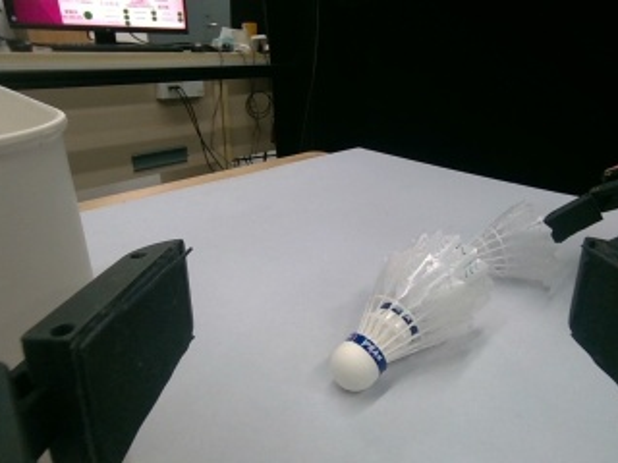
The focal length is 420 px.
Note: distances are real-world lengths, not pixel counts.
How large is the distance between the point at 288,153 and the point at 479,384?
148.3cm

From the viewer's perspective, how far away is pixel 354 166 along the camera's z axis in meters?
0.613

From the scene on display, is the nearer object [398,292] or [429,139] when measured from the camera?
[398,292]

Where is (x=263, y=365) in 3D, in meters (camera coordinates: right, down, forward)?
(-0.025, 0.076, 0.240)

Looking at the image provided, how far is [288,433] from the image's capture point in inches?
7.78

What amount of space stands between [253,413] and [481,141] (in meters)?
1.197

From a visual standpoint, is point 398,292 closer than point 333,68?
Yes

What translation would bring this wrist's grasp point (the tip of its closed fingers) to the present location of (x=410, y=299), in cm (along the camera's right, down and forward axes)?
(4.1, 3.1, 12.2)

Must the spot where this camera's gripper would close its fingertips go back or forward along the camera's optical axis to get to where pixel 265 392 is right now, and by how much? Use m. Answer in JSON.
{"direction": "forward", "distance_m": 0.108}

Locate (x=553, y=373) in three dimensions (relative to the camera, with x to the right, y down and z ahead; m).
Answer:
(0.138, 0.080, 0.228)

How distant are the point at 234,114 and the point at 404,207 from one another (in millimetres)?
1409

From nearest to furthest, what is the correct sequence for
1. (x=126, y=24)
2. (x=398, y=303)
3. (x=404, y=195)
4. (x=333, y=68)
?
(x=398, y=303)
(x=404, y=195)
(x=333, y=68)
(x=126, y=24)

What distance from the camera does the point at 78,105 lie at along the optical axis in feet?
4.423

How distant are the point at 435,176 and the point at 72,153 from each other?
4.112 feet

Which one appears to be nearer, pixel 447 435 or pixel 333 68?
pixel 447 435

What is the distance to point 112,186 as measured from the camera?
1.511 meters

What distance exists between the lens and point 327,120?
1.583 metres

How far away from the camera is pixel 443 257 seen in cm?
24.7

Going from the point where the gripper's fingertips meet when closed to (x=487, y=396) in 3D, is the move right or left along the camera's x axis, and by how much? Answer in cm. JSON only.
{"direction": "right", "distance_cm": 7.7}

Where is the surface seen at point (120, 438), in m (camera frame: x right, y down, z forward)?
(-0.028, 0.031, 0.065)

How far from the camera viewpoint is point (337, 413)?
208 millimetres

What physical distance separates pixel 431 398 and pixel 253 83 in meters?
1.713

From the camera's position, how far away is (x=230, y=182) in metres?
0.548

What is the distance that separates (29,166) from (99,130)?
4.934 ft

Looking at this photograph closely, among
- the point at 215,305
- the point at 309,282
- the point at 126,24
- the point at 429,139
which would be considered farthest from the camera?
the point at 126,24

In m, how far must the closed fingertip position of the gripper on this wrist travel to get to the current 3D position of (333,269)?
0.230

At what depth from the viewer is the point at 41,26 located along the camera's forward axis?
1.527 metres
